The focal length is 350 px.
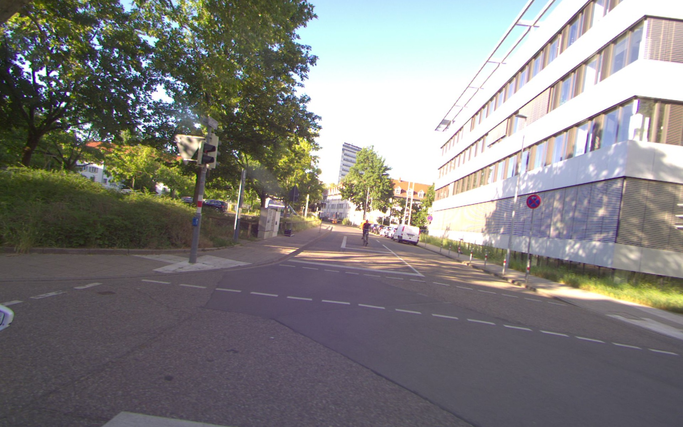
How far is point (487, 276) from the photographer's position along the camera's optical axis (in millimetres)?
15716

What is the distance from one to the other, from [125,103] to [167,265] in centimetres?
1353

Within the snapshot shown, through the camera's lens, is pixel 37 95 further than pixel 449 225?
No

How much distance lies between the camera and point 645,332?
324 inches

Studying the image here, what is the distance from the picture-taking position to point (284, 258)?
12.3 meters

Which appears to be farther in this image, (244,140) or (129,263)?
(244,140)

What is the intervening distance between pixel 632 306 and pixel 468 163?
34291 millimetres

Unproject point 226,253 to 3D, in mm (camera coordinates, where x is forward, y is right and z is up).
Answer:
(10907, -3636, -897)

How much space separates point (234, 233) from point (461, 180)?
129 feet

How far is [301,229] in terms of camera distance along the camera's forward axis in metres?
31.0

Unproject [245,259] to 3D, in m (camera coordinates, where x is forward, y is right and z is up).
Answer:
(10.54, -2.92, -1.05)

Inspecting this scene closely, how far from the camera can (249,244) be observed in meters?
14.5

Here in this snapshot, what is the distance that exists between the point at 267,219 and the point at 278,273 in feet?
27.4

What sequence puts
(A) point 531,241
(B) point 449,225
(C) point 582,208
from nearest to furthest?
1. (C) point 582,208
2. (A) point 531,241
3. (B) point 449,225

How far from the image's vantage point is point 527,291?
1257 centimetres

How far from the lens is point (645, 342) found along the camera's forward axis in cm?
712

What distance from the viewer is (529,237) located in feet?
83.0

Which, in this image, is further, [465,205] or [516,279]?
[465,205]

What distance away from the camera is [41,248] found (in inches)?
282

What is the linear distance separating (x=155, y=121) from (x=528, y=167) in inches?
1027

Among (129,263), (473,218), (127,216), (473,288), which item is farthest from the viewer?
(473,218)

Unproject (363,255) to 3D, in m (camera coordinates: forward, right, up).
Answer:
(16.71, 0.95, -1.49)

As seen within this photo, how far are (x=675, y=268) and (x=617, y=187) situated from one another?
4.40 metres
